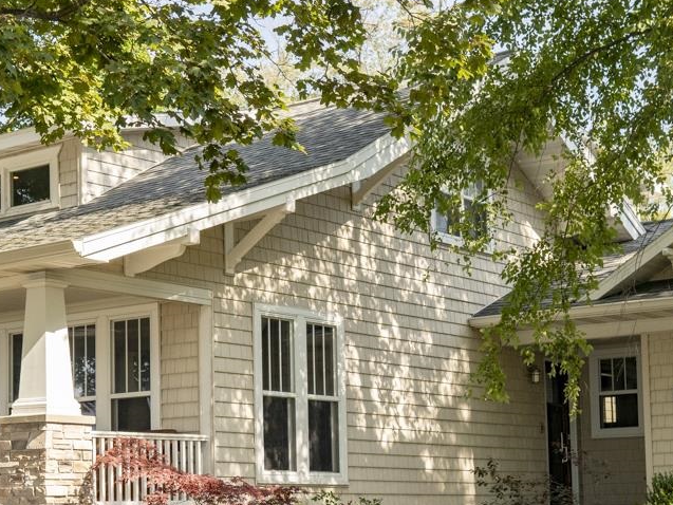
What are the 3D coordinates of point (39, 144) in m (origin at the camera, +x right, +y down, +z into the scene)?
(-3.41, -1.25, 15.77)

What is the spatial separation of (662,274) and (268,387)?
5078mm

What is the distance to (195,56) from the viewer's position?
869cm

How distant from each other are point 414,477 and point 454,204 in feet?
17.4

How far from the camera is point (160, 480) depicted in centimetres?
1234

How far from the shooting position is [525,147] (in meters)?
12.8

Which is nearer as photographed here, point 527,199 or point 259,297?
point 259,297

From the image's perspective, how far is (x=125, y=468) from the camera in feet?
41.9

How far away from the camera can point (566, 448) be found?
18466mm

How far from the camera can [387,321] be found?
16.8m

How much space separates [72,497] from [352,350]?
4793 millimetres

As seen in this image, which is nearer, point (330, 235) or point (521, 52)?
point (521, 52)

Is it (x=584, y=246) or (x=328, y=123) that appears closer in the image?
(x=584, y=246)

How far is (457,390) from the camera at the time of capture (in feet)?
58.5

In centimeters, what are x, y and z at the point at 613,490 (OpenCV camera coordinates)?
(352, 305, 1785)

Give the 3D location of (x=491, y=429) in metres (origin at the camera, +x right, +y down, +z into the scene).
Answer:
(2.05, 2.35, 18.43)

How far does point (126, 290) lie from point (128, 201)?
5.99 feet

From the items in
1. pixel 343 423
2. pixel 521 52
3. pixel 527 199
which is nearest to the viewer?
pixel 521 52

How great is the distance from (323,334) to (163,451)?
117 inches

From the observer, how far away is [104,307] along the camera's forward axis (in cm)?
1469

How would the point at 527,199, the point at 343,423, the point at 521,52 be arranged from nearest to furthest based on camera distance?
1. the point at 521,52
2. the point at 343,423
3. the point at 527,199

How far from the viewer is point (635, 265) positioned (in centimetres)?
1552

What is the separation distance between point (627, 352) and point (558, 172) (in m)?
2.69
